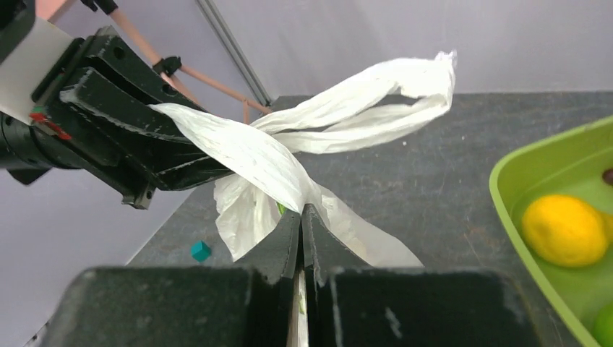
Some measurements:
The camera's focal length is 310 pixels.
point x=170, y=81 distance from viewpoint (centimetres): 56.2
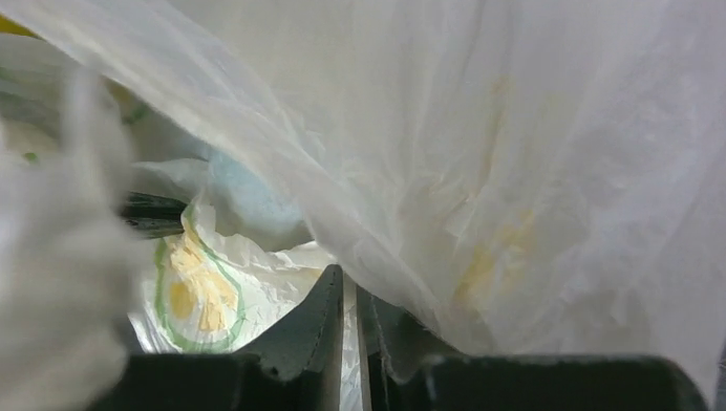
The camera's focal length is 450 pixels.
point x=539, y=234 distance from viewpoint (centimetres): 12.8
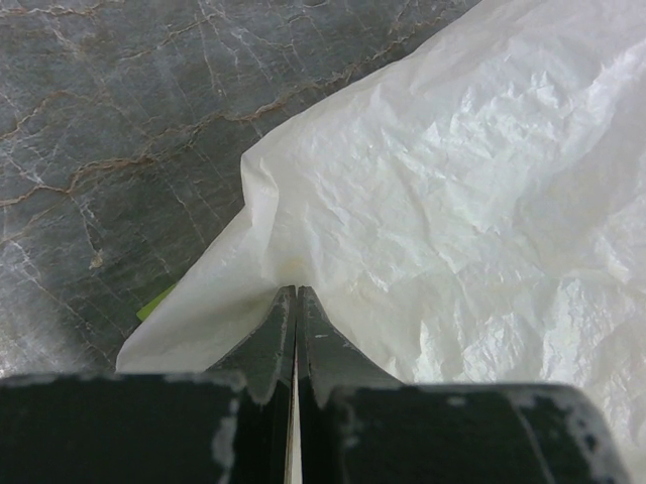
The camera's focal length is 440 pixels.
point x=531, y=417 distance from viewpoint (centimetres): 3.2
